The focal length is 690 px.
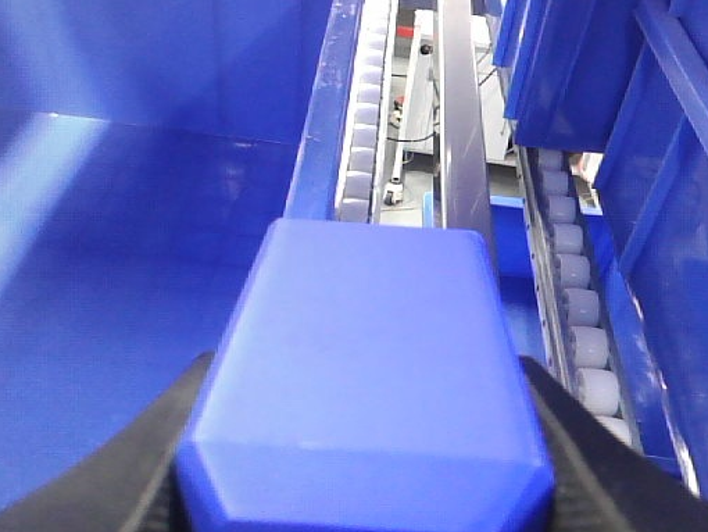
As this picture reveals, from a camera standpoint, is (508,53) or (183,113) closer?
(183,113)

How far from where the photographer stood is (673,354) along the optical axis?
42.8 centimetres

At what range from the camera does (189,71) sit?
55.0 cm

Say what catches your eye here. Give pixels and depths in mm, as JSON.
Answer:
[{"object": "bright-blue plastic block", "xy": [368, 381], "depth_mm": 88}]

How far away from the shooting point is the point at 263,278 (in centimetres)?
10.9

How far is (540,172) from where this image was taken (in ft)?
1.999

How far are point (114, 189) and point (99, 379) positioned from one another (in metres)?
0.178

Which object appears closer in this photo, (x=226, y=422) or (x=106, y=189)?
(x=226, y=422)

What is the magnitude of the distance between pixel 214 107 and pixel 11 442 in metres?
0.305

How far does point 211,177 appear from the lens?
1.805 ft

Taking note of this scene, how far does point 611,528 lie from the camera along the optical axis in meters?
0.069

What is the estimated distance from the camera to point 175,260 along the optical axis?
19.00 inches

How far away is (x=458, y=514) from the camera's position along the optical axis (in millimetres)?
72

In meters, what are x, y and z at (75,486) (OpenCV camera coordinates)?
(-0.030, 0.024, 0.078)

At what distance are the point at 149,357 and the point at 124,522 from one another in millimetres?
366

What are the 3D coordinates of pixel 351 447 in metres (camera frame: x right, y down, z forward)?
(0.000, 0.020, 0.077)

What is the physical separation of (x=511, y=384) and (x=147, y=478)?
45 millimetres
